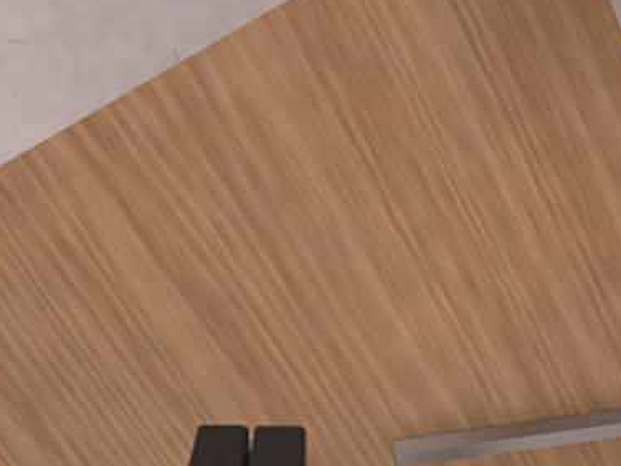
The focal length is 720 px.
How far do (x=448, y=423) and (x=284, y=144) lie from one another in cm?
9.2

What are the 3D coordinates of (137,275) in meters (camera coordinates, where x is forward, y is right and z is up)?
(0.188, -0.045, -0.011)

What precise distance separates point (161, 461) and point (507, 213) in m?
0.119

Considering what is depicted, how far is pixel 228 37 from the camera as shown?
0.562 feet

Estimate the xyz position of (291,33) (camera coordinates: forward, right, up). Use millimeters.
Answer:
(171, -4, 47)

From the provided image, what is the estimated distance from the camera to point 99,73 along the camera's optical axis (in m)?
0.175

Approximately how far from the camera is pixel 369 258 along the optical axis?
188 mm

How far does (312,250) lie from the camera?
187mm

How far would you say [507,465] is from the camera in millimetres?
206

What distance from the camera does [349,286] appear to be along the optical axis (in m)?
0.190

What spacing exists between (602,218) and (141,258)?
12.0cm

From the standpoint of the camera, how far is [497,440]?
19.5 cm

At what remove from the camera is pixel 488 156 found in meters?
0.180

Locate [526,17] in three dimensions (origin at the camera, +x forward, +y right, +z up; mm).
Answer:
(170, 51, 51)

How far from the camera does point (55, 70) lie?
174mm
